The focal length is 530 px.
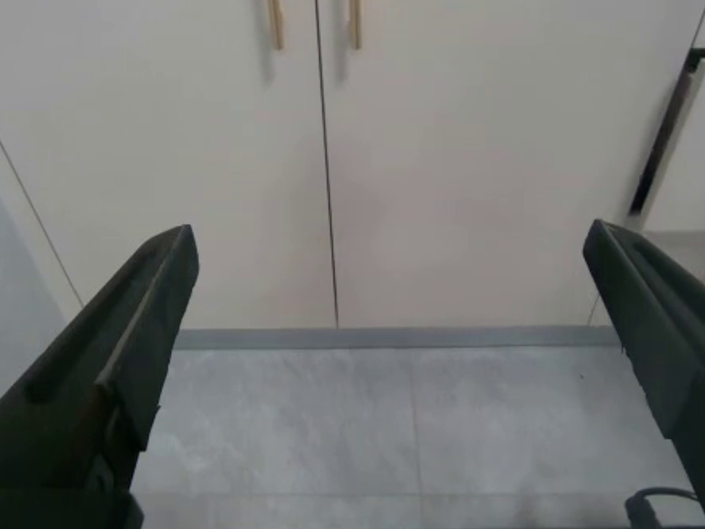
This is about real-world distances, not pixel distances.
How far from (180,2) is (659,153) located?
0.609 meters

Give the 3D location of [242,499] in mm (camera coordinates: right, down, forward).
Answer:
(-165, 353, 779)

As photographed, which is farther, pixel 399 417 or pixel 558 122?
pixel 399 417

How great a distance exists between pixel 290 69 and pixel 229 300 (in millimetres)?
394

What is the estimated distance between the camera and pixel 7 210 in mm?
719

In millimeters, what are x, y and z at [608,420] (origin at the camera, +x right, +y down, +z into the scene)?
(426, 260, 855)

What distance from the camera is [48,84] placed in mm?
603

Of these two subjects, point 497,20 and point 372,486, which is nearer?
point 497,20

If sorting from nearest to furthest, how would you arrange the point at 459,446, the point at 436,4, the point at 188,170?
the point at 436,4, the point at 188,170, the point at 459,446

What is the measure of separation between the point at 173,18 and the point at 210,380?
2.065 ft

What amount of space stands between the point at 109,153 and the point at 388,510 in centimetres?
62.8

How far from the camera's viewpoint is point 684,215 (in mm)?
725

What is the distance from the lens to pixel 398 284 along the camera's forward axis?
81.4 centimetres

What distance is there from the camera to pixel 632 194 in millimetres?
697

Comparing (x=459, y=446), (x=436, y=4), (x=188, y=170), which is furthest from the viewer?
(x=459, y=446)

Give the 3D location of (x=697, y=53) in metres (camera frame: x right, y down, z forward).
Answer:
(0.394, -0.241, 0.580)

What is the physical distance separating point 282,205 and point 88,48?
0.292 metres

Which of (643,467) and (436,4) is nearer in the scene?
(436,4)

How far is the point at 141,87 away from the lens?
23.86 inches

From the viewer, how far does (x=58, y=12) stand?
0.551m

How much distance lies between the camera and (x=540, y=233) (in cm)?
74.4

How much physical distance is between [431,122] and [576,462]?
1.871 ft

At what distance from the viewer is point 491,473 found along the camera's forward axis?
31.36 inches
